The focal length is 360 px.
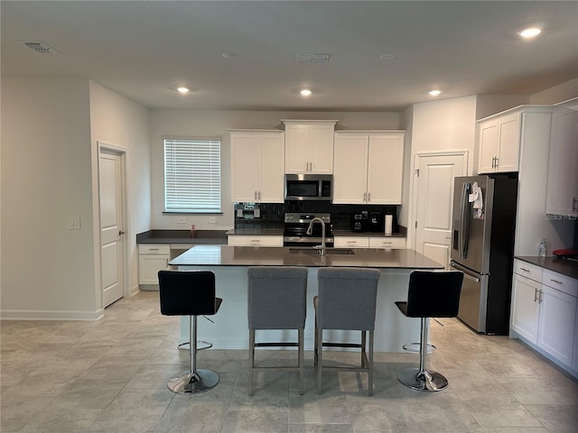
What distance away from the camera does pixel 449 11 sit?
2369 mm

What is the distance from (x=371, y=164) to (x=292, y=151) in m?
1.24

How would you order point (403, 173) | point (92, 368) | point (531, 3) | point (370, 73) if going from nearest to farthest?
1. point (531, 3)
2. point (92, 368)
3. point (370, 73)
4. point (403, 173)

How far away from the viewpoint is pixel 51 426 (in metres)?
2.37

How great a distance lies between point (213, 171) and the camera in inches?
231

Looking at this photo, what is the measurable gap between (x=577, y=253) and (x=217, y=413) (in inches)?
150

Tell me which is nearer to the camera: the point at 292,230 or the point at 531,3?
the point at 531,3

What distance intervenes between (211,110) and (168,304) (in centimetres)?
388

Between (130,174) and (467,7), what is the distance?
14.6 ft

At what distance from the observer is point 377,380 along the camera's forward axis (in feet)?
9.82

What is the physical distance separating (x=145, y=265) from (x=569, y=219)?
5.41 meters

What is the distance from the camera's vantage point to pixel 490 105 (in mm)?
4492

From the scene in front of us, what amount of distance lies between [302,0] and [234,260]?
2084 mm

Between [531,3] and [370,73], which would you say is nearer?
[531,3]

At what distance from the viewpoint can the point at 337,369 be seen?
2814 mm

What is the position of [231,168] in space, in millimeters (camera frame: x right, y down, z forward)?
(-882, -743, 5477)

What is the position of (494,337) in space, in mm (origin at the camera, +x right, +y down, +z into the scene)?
(2236, 1322, 3877)

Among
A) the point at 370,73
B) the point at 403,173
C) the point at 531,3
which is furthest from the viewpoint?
the point at 403,173

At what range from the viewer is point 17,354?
3.35 meters

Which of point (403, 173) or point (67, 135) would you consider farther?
point (403, 173)

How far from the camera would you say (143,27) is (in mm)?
2676

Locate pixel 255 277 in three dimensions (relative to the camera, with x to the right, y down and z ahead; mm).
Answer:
(-253, 455, 2656)

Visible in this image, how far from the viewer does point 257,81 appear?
407 centimetres
